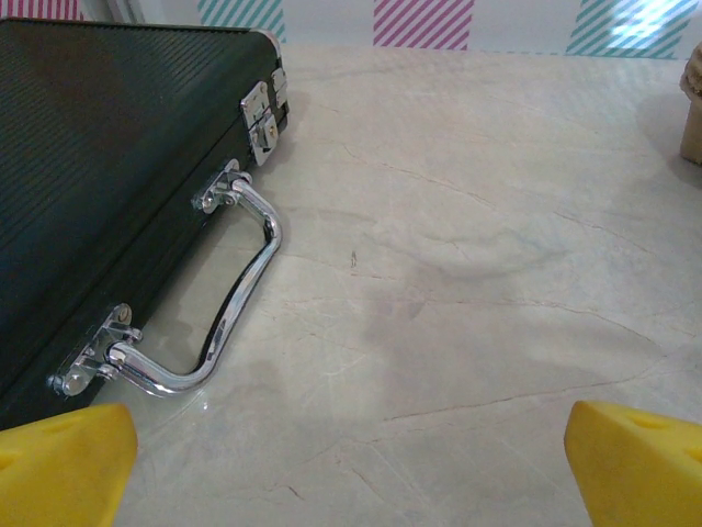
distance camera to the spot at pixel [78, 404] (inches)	6.0
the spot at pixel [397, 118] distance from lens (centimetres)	30.4
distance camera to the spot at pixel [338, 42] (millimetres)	417
